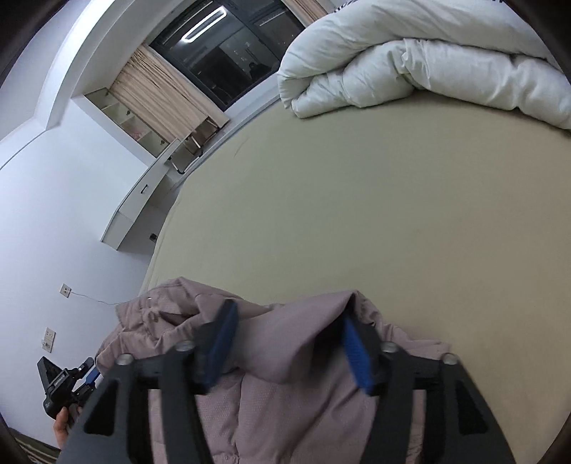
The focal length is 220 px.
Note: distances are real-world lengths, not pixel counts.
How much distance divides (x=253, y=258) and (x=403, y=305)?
0.247 metres

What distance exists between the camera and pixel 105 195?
4.962ft

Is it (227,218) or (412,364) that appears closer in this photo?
(412,364)

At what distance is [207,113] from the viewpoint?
82.13 inches

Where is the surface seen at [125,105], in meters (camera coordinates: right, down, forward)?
(-2.028, -1.772, 1.729)

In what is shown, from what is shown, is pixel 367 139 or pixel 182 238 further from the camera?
pixel 182 238

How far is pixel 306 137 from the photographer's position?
0.508 m

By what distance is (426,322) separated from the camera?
155mm

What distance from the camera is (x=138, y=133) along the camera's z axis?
1.843m

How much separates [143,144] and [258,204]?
93.04 inches

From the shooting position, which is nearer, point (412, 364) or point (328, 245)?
point (412, 364)

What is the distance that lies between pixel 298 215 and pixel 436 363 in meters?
0.305

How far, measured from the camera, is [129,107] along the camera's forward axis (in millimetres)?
1770

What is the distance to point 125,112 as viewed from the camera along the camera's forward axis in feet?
5.624

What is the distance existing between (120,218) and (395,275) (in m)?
1.766

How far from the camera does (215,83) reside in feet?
6.585

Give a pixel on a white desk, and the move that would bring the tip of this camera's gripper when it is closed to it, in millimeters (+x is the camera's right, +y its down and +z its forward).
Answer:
(135,200), offset (-1208, -410, 1285)

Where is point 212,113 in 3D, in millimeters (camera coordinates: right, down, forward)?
(-870, -1551, 2091)
